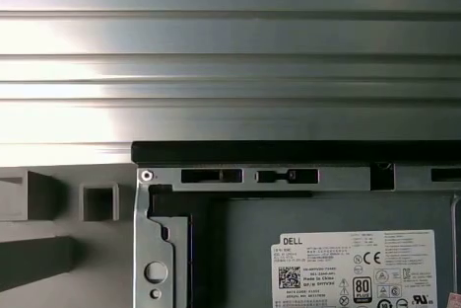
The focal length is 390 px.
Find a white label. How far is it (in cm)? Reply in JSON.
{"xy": [344, 276], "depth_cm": 18.1}
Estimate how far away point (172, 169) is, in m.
0.172
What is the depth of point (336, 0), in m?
0.346
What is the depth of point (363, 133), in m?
0.342
